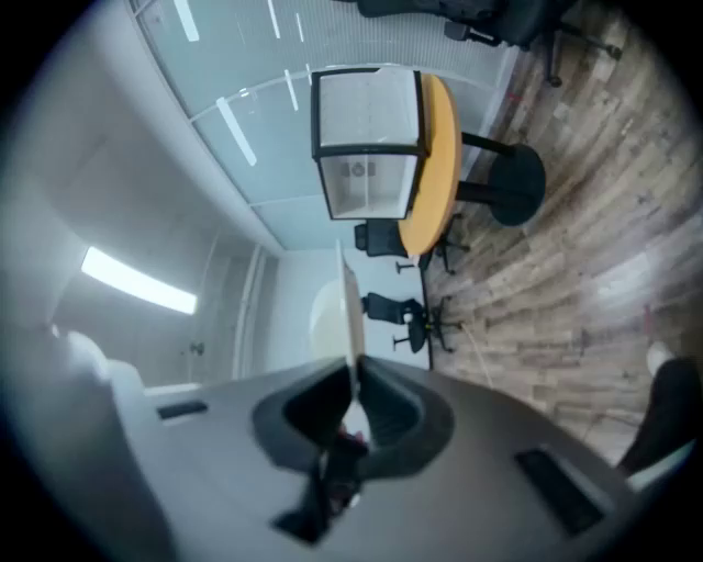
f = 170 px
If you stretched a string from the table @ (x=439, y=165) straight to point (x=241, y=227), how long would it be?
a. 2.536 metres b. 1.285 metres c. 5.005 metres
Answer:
a.
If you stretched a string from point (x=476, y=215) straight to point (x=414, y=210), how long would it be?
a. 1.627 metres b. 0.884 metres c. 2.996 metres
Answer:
b.
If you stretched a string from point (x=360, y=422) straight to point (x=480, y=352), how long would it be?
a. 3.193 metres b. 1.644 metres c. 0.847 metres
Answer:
b.
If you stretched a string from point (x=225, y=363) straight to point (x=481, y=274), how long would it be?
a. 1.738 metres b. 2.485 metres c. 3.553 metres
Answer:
c.
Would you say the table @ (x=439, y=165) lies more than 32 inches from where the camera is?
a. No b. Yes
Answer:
a.
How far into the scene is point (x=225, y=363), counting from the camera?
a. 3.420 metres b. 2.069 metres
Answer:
b.
